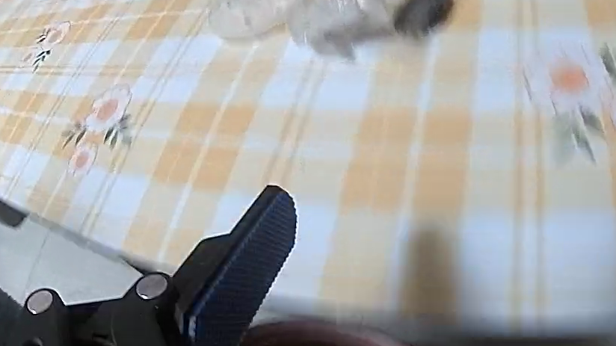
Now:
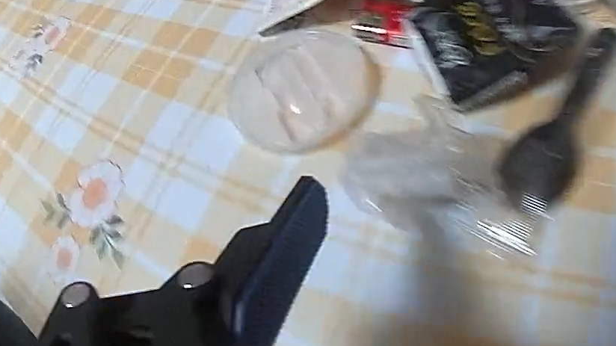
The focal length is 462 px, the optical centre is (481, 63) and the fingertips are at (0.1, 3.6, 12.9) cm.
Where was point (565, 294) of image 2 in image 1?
[448, 79]
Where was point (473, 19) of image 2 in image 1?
out of view
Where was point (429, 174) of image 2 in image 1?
[345, 11]
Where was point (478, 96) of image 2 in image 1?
out of view
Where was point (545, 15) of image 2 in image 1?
out of view
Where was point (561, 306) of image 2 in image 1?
[445, 87]
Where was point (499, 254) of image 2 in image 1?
[398, 62]
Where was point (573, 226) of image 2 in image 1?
[450, 41]
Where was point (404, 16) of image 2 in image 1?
out of view
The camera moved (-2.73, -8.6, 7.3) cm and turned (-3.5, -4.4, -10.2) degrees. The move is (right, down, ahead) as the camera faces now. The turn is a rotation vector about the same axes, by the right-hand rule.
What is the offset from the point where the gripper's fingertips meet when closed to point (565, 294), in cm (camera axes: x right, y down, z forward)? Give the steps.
Same point in image 1: (448, 79)
Lens distortion: too large to triangulate
Depth by eye ≈ 14.0 cm
Right of the camera ≈ 2.8 cm
Down from the camera ≈ 7.8 cm
From the fingertips = (right, down, depth) − fingertips = (2.8, 7.8, 14.0) − (0.1, 3.6, 12.9) = (2.7, 4.2, 1.1) cm
Would the fingertips close on that exact spot? no
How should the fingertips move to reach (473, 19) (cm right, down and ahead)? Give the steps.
Same point in image 1: out of view, so can't triangulate
Depth by eye ≈ 19.4 cm
Right of the camera = (x − centre x) × depth ÷ focal length = (473 − 481) × 19.4 ÷ 462 = -0.3 cm
Down from the camera = (y − centre y) × depth ÷ focal length = (19 − 63) × 19.4 ÷ 462 = -1.8 cm
From the fingertips = (right, down, depth) − fingertips = (-0.3, -1.8, 19.4) − (0.1, 3.6, 12.9) = (-0.4, -5.4, 6.5) cm
Would the fingertips close on that exact spot? no
